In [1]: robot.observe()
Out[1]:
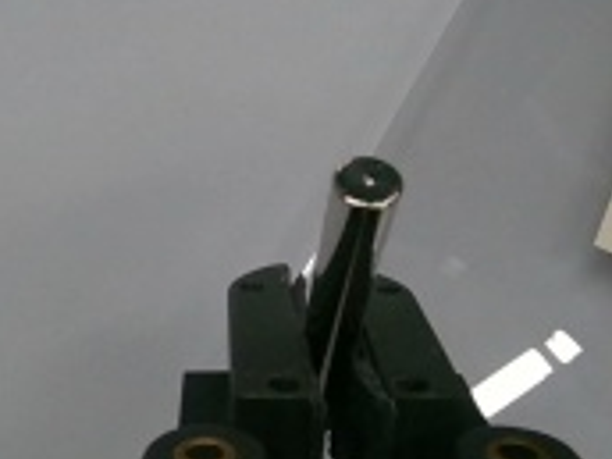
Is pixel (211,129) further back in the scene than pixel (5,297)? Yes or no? yes
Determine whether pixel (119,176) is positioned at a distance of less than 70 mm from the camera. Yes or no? no
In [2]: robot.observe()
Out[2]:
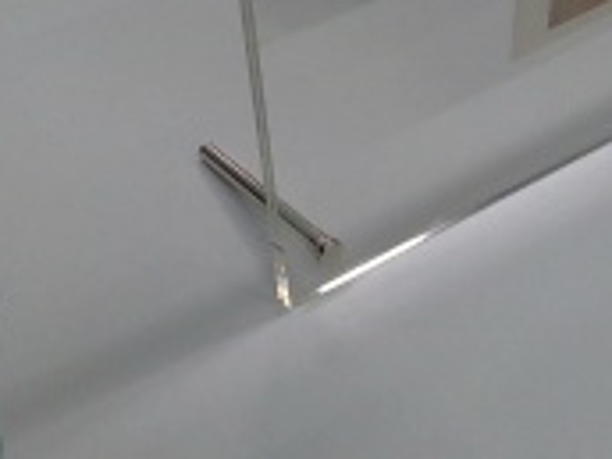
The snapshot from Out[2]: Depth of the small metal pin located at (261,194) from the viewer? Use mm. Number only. 242
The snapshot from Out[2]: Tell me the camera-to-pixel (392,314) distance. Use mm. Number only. 216
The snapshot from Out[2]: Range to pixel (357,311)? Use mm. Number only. 216
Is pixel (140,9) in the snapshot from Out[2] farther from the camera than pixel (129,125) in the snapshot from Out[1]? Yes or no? yes
